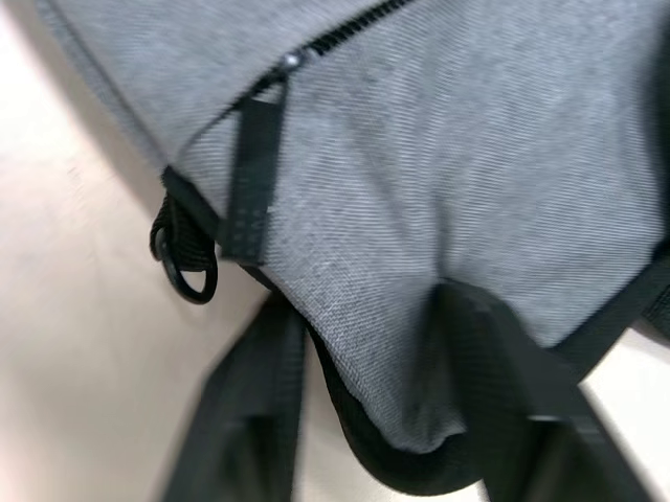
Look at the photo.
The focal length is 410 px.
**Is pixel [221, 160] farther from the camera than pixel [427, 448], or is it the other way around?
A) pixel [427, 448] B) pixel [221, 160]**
A

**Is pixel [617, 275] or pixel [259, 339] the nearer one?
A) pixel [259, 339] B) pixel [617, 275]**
A

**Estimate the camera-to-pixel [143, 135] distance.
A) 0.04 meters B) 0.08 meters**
B

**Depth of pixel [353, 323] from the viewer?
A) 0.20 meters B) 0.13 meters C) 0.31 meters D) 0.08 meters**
D

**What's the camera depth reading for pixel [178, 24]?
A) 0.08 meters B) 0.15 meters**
A

